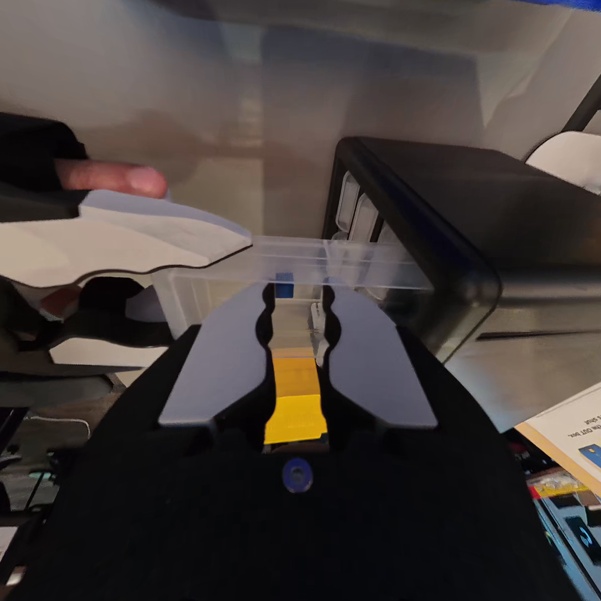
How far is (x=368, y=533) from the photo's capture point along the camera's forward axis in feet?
0.138

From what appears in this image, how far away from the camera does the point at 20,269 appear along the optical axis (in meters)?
0.087

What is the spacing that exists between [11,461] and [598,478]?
3618mm

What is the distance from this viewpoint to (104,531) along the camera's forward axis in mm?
42

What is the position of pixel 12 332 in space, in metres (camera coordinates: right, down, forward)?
(-0.124, 0.014, 0.109)

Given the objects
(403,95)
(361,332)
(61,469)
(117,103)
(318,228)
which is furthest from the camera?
(61,469)

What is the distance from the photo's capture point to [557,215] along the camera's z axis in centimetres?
13.9

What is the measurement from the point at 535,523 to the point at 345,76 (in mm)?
279

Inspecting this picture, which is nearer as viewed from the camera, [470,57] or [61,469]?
[470,57]

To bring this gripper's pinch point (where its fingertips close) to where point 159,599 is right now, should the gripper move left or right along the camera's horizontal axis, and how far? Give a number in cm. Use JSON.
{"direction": "left", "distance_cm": 1.9}

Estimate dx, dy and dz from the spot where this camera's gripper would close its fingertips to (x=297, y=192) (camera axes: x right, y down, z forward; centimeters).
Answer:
(-0.2, -10.6, 12.8)

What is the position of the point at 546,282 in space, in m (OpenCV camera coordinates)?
(0.093, -0.007, 0.096)

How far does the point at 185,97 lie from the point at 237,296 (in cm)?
20.1

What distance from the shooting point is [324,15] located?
18.3 centimetres

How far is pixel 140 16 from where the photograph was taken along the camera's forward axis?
0.566 feet

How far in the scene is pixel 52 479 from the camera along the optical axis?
2362 millimetres

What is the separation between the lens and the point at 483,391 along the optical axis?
0.154 metres

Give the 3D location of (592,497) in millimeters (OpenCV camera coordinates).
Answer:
(2993, 2018, 2582)

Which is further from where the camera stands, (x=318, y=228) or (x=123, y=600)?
(x=318, y=228)

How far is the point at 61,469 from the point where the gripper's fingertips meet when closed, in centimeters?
335.9

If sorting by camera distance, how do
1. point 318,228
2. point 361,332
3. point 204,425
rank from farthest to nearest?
1. point 318,228
2. point 361,332
3. point 204,425

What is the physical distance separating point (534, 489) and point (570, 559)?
363.3 cm

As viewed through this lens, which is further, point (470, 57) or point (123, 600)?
point (470, 57)

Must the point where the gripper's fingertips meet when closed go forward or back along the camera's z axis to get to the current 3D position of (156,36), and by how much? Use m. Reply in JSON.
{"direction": "forward", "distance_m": 0.036}

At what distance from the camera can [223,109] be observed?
0.699ft

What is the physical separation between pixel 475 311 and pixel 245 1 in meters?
0.247

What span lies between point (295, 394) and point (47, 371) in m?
0.313
